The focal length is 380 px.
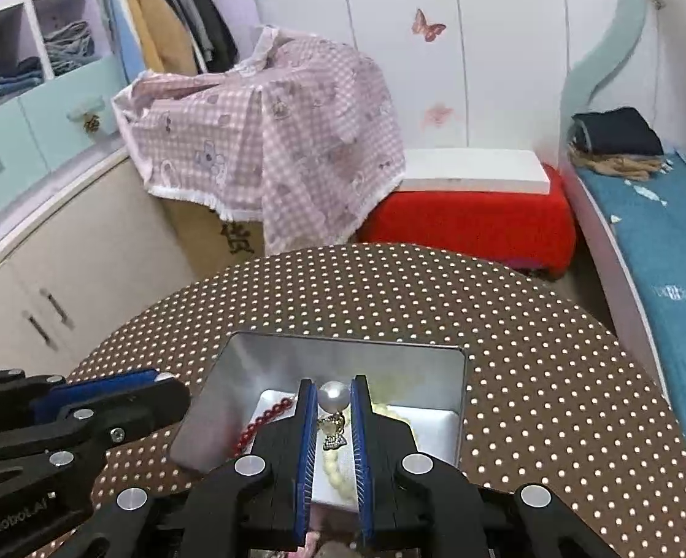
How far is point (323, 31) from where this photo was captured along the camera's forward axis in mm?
1237

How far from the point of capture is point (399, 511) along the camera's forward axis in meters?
0.07

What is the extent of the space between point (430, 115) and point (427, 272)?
123.3cm

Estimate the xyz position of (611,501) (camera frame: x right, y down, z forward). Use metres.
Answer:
(0.164, 0.129, 0.156)

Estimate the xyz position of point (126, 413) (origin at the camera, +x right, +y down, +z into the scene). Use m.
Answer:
(-0.074, 0.045, 0.109)

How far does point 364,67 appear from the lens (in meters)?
1.13

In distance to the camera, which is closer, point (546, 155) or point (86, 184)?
point (86, 184)

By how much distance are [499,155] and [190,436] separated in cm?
142.7

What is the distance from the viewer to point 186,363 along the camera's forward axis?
0.31m

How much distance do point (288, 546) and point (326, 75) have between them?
3.623ft

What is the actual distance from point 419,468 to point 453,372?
5.44 inches

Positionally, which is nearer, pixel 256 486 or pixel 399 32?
pixel 256 486

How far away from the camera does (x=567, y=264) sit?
1225 mm

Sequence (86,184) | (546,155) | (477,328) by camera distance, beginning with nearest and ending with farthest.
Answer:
(477,328), (86,184), (546,155)

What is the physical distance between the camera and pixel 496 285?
0.32 m

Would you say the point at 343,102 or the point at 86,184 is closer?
the point at 86,184

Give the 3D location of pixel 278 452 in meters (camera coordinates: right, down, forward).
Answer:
(-0.015, 0.042, 0.084)

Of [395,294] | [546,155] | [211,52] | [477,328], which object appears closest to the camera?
[477,328]

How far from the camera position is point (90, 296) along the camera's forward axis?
0.80 meters

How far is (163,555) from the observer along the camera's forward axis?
0.06m

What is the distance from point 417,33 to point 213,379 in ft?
4.62

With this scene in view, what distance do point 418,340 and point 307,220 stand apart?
62.4cm

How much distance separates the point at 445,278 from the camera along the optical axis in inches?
13.40
